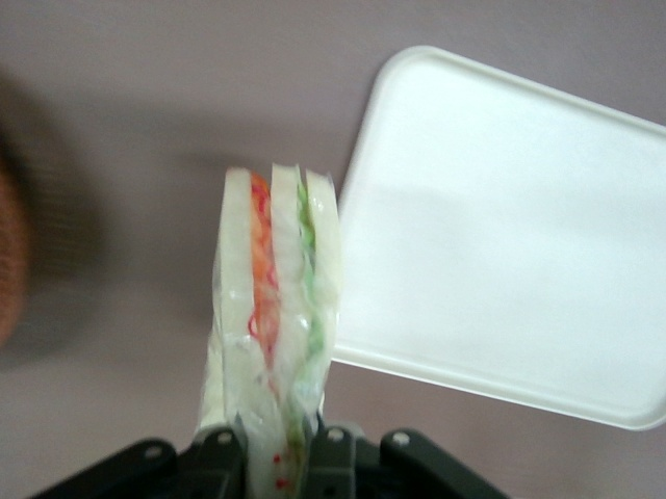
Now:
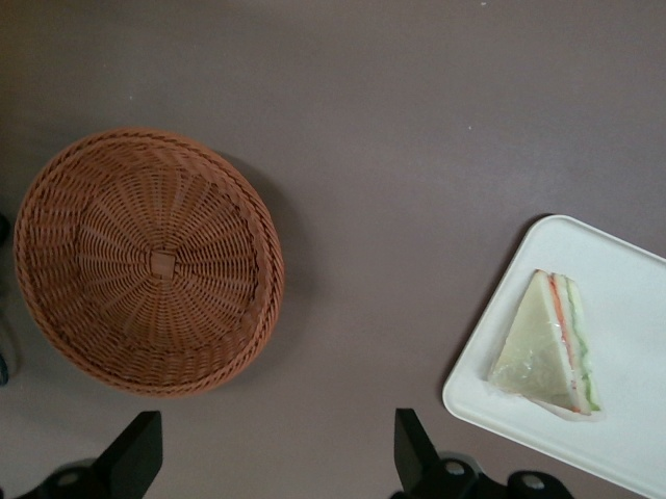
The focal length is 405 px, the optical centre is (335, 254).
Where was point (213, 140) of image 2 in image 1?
out of view
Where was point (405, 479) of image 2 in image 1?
on the gripper
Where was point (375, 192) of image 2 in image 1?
[143, 51]
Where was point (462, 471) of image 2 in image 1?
on the gripper
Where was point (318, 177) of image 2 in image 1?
[47, 34]
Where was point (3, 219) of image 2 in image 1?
out of view
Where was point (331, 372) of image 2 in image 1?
[158, 321]
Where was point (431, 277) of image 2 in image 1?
[258, 172]
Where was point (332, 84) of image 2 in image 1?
out of view
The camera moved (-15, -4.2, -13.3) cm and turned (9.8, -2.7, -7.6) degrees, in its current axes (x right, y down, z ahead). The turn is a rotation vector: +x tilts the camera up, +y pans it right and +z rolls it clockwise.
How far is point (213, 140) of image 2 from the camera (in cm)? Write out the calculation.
Match in image 1: out of view, so can't triangulate
Depth by eye ≈ 44.5 cm
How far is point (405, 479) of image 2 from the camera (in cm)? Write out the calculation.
Match in image 1: it moves with the camera, so can't triangulate
Depth by eye ≈ 12.7 cm
